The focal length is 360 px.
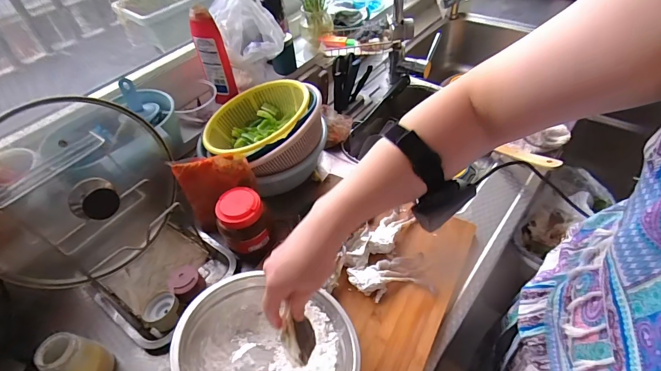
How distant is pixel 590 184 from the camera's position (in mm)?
778

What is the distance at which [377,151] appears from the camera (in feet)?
1.218

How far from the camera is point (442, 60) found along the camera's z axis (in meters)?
1.398

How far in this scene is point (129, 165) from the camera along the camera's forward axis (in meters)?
0.638

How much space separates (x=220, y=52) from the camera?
748 millimetres

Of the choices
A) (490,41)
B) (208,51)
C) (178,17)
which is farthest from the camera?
(490,41)

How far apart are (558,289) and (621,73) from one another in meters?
0.225

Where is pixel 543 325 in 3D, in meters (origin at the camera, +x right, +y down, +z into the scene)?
(0.224, 0.147, 0.381)

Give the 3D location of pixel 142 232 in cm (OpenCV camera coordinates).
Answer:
(-32.9, 8.2, 63.6)

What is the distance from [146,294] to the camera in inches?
23.89

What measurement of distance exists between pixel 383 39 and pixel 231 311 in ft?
2.466

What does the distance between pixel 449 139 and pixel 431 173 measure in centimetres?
3.9

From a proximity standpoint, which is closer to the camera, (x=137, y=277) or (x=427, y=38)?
(x=137, y=277)

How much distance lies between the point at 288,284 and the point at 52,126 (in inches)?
21.47

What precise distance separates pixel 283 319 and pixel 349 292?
141mm

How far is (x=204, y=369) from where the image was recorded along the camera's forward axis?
44.3 cm

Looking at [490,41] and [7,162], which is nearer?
[7,162]

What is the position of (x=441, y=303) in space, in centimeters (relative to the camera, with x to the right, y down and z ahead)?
(16.6, 17.6, 54.2)

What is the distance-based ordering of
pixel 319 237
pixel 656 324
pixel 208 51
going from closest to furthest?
pixel 656 324 < pixel 319 237 < pixel 208 51

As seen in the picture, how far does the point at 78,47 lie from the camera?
127.0cm

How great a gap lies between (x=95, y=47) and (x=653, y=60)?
5.097ft

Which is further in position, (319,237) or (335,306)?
(335,306)

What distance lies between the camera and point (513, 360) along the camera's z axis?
44.7cm
